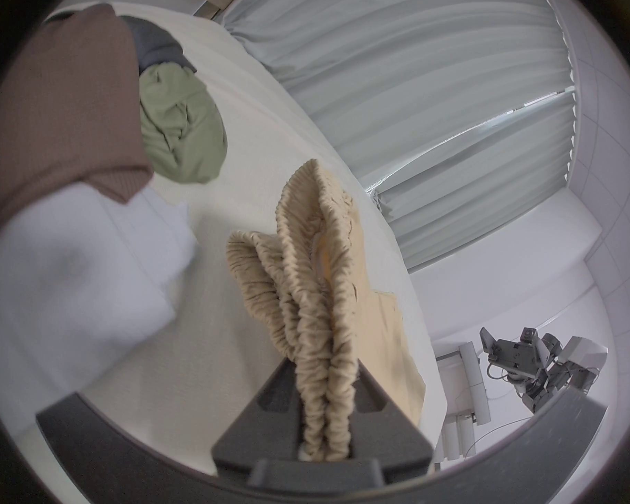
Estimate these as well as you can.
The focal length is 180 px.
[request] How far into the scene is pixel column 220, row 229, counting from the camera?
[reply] Approximately 136 millimetres.
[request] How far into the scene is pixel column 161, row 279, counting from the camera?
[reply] Approximately 73 millimetres.
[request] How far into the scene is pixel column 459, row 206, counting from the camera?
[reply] Approximately 1337 millimetres.
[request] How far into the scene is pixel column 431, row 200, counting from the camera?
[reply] Approximately 1312 millimetres.
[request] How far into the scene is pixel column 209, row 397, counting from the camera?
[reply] Approximately 76 millimetres.
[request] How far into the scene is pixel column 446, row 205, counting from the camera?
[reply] Approximately 1345 millimetres.
